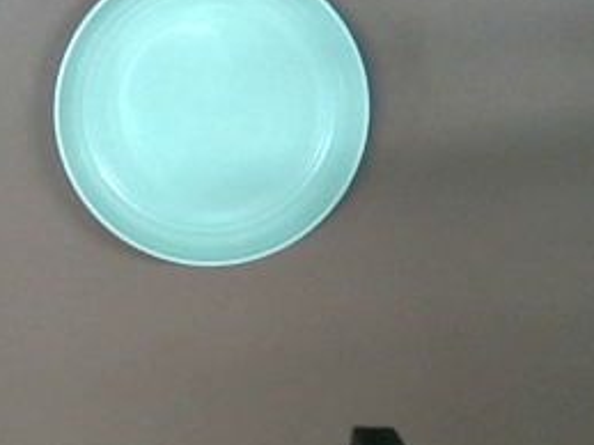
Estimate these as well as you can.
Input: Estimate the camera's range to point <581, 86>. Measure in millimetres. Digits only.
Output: 561
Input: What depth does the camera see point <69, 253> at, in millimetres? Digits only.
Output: 545
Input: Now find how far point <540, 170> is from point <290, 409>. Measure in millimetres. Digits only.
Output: 215
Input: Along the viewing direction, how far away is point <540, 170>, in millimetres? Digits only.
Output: 571
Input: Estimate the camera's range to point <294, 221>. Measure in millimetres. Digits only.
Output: 545
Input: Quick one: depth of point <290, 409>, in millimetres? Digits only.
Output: 589
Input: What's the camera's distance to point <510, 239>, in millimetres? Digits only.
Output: 581
